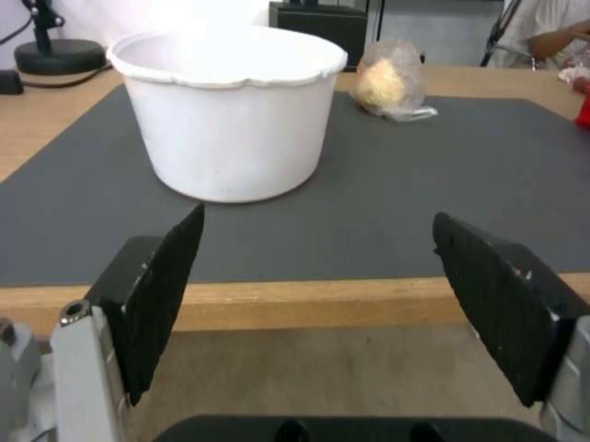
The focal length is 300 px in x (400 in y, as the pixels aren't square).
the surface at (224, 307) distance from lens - 20.9 centimetres
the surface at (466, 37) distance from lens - 298.2 centimetres
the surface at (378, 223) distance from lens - 27.1 centimetres
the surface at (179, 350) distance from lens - 108.8 centimetres
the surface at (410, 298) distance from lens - 21.8 centimetres
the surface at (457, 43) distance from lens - 300.6 centimetres
